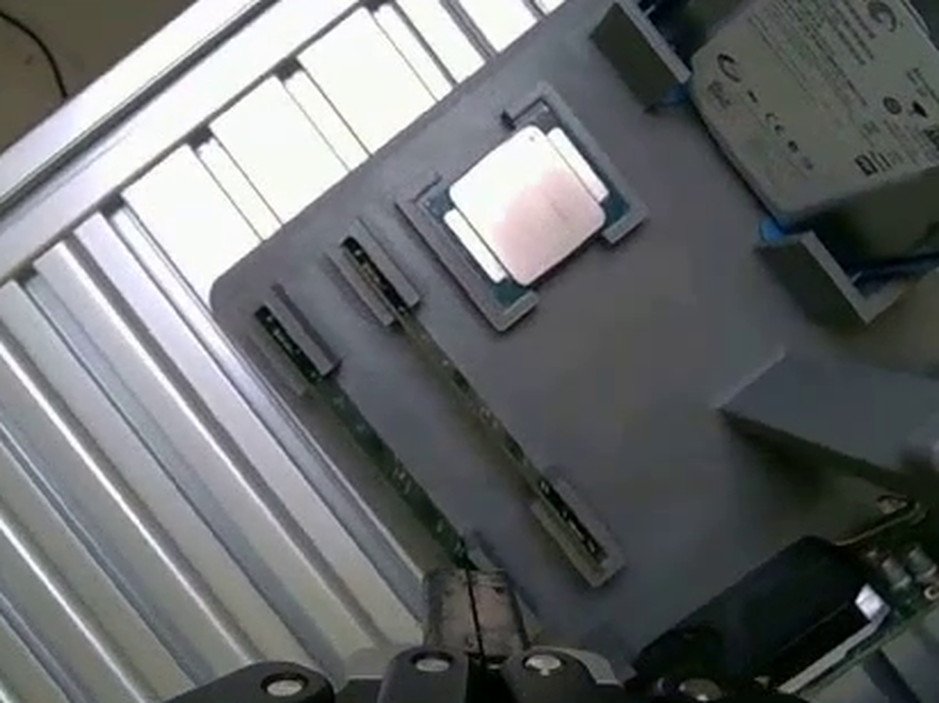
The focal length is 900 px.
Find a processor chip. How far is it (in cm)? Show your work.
Pixel: (528, 206)
Opposite edges: (470, 252), (573, 169)
Size in the image = √((573 − 470)² + (252 − 169)²) = 132 px
Real size ≈ 4.3 cm
Depth = focal length × real size / size in the image = 900 × 4.3 / 132 = 29.3 cm
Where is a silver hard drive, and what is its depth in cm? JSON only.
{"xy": [841, 71], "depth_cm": 22.0}
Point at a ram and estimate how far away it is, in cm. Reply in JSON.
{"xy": [428, 427], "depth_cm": 31.3}
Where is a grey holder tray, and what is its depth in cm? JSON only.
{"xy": [670, 389], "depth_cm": 31.1}
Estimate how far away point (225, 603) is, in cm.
32.6
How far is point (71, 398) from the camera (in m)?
0.325
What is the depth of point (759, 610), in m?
0.264
